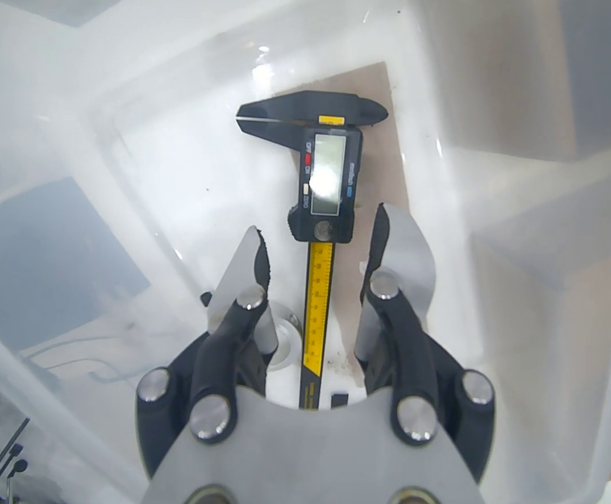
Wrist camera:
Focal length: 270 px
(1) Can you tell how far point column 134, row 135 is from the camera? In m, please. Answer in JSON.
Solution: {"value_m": 0.139}
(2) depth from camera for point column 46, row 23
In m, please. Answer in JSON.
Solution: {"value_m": 0.114}
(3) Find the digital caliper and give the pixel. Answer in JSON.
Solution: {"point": [326, 179]}
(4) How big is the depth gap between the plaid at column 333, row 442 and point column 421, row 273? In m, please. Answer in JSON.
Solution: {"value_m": null}
